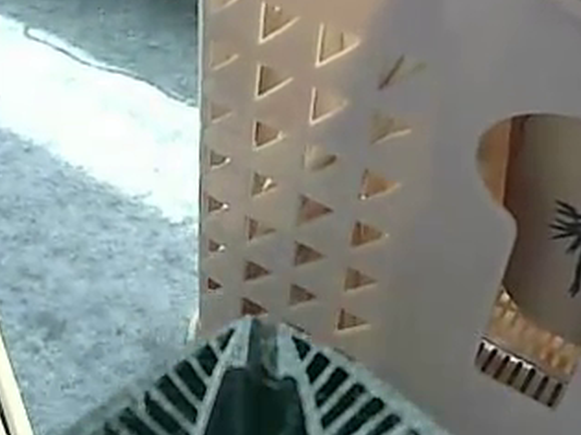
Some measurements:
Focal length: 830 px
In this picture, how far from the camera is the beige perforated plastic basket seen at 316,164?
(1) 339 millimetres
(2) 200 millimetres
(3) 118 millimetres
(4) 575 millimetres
(2)
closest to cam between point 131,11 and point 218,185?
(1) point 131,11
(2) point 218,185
(2)
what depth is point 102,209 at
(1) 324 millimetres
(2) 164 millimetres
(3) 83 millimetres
(1)
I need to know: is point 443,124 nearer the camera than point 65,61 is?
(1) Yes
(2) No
(1)
